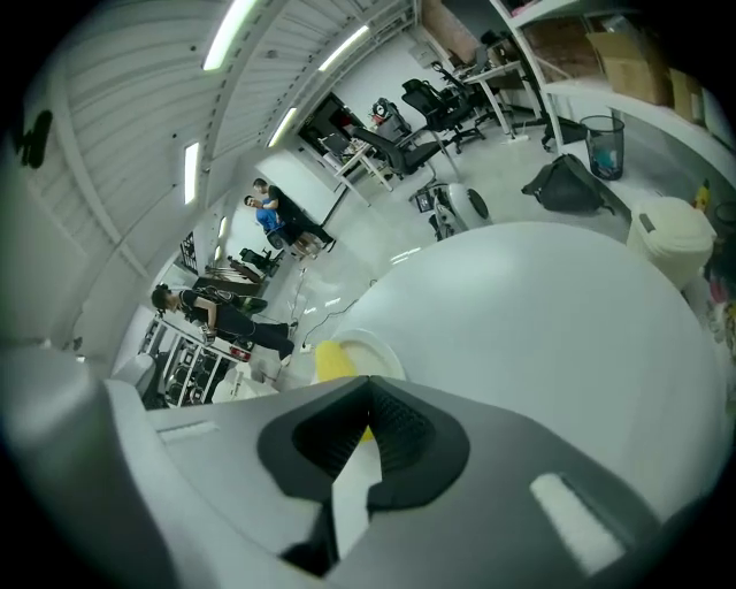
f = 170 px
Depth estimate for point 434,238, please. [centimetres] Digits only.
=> 123.8
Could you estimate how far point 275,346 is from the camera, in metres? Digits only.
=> 1.593
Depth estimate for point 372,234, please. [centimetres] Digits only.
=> 198.0
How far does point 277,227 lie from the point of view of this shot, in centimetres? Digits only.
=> 255.3
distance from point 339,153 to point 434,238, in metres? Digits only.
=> 2.117
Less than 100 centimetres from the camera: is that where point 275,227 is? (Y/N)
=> N
